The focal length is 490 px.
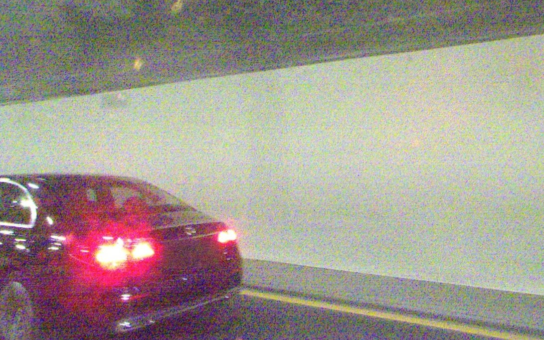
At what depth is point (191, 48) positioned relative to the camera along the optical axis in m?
8.61

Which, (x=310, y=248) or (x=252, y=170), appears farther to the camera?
(x=252, y=170)

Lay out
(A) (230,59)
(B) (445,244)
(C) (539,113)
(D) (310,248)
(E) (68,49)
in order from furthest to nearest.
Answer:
(E) (68,49) > (A) (230,59) > (D) (310,248) > (B) (445,244) > (C) (539,113)

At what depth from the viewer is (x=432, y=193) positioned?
650cm

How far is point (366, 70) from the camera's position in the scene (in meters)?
6.88

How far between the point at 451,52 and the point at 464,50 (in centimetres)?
16

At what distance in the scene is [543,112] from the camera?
5.69m

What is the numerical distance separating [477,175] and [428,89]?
1.27 metres

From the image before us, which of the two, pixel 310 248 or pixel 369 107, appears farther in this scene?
pixel 310 248

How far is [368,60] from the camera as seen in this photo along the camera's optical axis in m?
6.84

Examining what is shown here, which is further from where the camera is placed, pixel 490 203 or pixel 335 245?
pixel 335 245

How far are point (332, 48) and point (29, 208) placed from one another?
4.40 metres

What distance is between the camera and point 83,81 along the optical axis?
420 inches

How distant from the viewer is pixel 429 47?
628 centimetres

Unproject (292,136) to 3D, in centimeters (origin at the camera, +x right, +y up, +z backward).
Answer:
(34, 51, -791)

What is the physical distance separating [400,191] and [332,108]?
1.60 metres

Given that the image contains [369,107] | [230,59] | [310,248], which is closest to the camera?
[369,107]

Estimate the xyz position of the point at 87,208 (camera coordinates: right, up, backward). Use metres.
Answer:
(-1.40, -0.28, -3.88)

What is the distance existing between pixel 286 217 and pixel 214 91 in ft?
8.26

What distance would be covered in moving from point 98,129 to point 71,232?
7.34 metres

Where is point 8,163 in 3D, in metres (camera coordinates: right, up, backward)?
(-6.74, 0.17, -13.20)

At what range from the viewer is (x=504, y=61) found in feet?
19.1

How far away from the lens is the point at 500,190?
5994 millimetres
